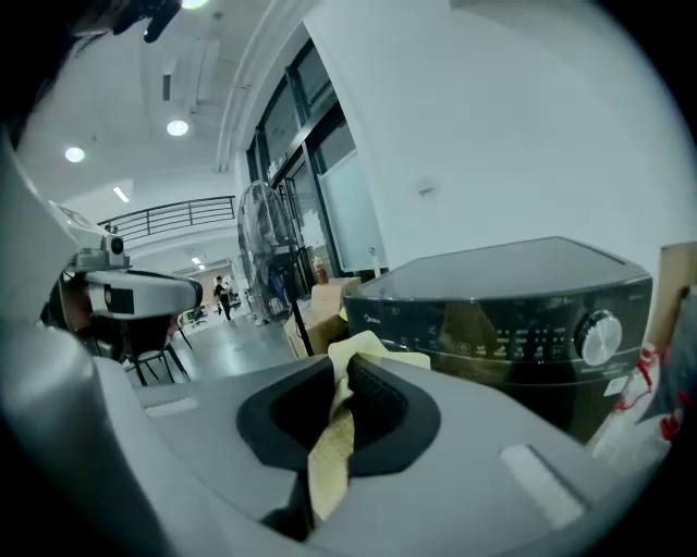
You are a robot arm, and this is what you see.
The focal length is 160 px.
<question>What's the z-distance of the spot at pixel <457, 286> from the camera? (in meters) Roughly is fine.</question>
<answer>0.2 m.</answer>
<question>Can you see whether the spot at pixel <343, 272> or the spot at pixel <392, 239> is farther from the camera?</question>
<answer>The spot at pixel <343, 272>.</answer>
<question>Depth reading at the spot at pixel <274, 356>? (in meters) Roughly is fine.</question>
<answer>1.8 m.</answer>
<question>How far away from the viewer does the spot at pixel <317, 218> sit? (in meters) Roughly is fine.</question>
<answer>2.1 m.</answer>
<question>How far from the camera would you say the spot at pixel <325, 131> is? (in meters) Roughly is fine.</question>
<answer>1.6 m.</answer>
